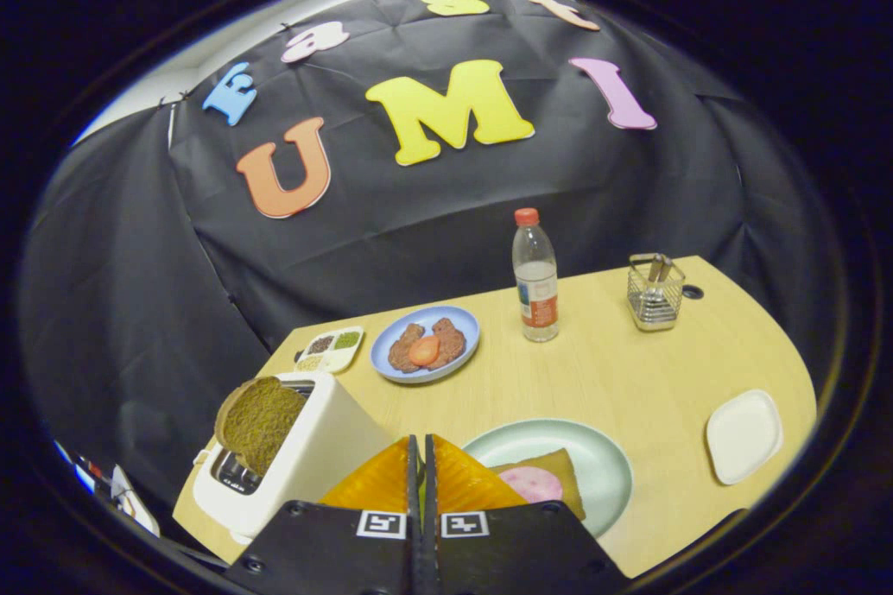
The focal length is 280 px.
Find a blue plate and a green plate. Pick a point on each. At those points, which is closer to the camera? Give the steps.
Blue plate: pixel (433, 313), depth ≈ 58.5 cm
Green plate: pixel (525, 439), depth ≈ 27.7 cm
Compare the depths: 27.7 < 58.5
Answer: green plate
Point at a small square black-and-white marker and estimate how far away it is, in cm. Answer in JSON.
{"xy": [371, 521], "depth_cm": 5.9}
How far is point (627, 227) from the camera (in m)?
0.587
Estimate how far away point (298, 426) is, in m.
0.192
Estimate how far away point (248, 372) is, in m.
0.853
